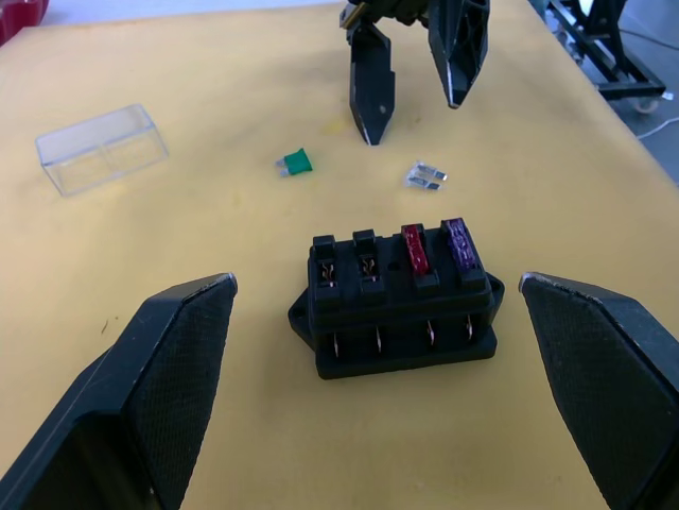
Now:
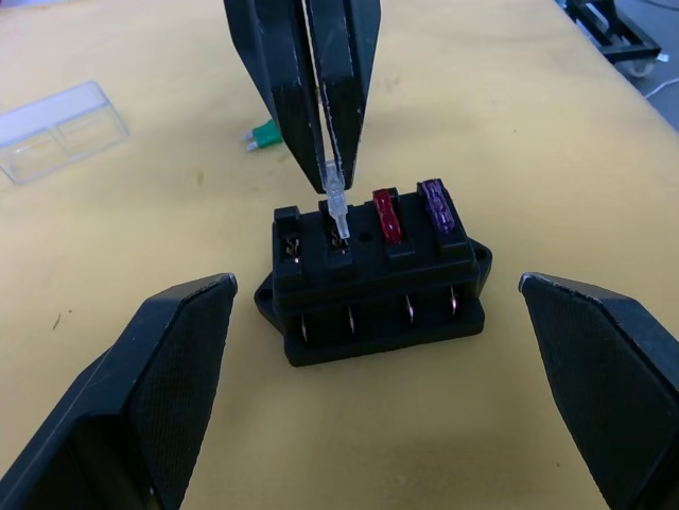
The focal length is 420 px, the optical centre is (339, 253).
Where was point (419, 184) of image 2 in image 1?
[443, 222]
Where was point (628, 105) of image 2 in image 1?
[631, 154]
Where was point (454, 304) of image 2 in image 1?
[470, 330]
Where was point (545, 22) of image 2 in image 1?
[557, 70]
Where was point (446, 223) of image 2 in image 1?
[467, 259]
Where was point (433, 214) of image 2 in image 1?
[456, 249]
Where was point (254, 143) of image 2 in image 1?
[285, 170]
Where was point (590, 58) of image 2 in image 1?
[598, 107]
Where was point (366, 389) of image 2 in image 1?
[388, 403]
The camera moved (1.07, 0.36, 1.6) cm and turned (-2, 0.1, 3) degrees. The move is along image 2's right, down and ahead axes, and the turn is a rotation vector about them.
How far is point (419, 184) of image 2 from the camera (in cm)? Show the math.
In image 1: (443, 222)
Lens distortion: small
Without the rotation = (443, 222) rotated by (2, -0.1, -3) degrees = (440, 202)
Disparity in x = 440 - 419 = 21 px
Pixels from centre = 440 - 339 = 101 px
Depth = (focal length · move right - pixels from centre · move ahead) / disparity = (420 · 1.07 - 101 · 1.6) / 21 = (449.4 - 161.6) / 21 = 287.8 / 21 = 13.7 cm
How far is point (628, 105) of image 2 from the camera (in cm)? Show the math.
In image 1: (631, 154)
Lens distortion: small
Without the rotation = (631, 154) rotated by (2, -0.1, -3) degrees = (627, 123)
Disparity in y = 123 - 105 = 18 px
Pixels from centre = 123 - 253 = -130 px
Depth = (focal length · move down - pixels from centre · move ahead) / disparity = (420 · 0.36 - (-130) · 1.6) / 18 = (151.2 - (-208)) / 18 = 359.2 / 18 = 20.0 cm
